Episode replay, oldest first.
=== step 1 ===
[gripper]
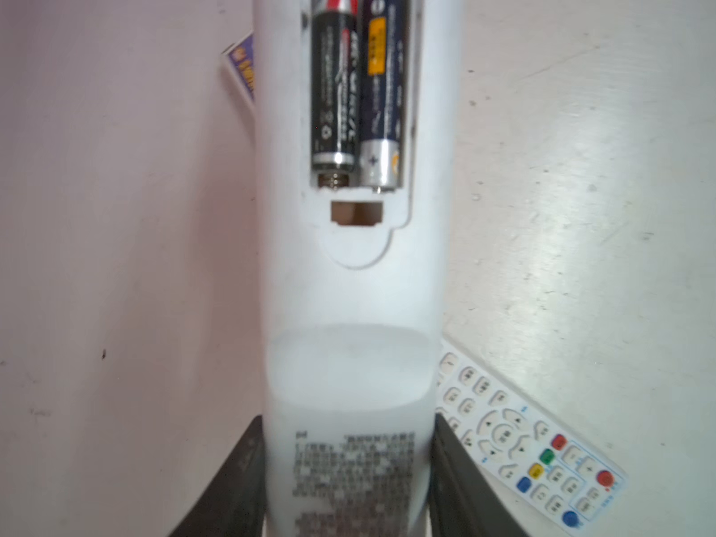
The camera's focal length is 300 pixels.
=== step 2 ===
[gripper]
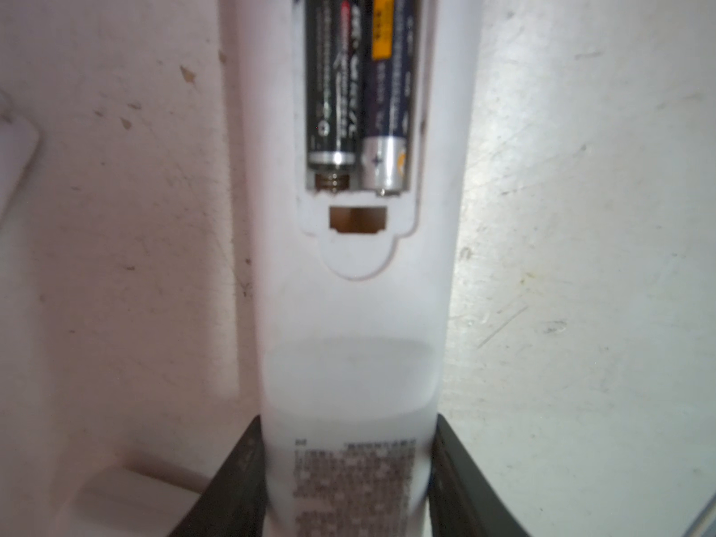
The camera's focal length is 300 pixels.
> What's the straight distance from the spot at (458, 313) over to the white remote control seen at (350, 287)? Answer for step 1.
In the real scene, the spot at (458, 313) and the white remote control seen at (350, 287) are separated by 15.3 centimetres, point to point.
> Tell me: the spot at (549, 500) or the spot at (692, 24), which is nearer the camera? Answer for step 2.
Looking at the spot at (549, 500) and the spot at (692, 24), the camera sits closer to the spot at (692, 24).
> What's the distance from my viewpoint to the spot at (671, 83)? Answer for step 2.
Measured from the camera, the spot at (671, 83) is 8.1 centimetres away.
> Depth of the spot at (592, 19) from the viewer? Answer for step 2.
Along the camera's viewing axis, the spot at (592, 19) is 7.4 centimetres out.
